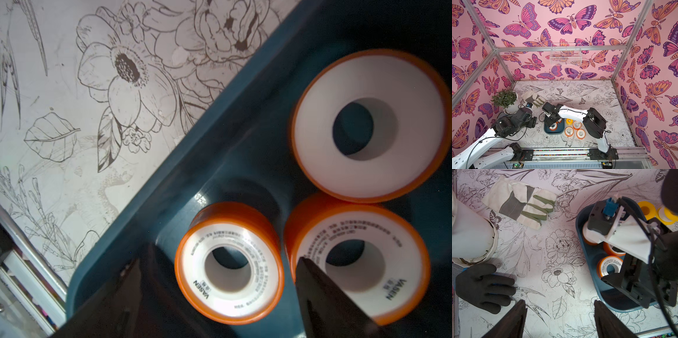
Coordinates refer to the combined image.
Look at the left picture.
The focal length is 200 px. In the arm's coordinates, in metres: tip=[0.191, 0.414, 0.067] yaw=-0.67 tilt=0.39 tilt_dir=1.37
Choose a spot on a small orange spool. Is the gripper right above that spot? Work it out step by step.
Small orange spool: at (229, 278)
Spot straight below the gripper: (226, 246)
Offset right in the picture ≈ 0.000 m
Offset up in the picture ≈ -0.029 m
Picture right, in the arm's axes = (cos(yaw), sin(yaw)) = (cos(-0.67), sin(-0.67)) = (0.784, -0.621)
Picture up, in the arm's axes = (-sin(yaw), cos(yaw)) = (0.621, 0.784)
Move = offset right × picture right + offset up × picture up = 0.000 × (0.784, -0.621) + (-0.029) × (0.621, 0.784) = (-0.018, -0.023) m
Goal = tip + move = (0.191, 0.414) + (-0.018, -0.023) = (0.173, 0.391) m
Distance to move = √((-0.018)² + (-0.023)²) = 0.029 m
Lined up (within 0.02 m)? 0.029 ≥ 0.02, so no
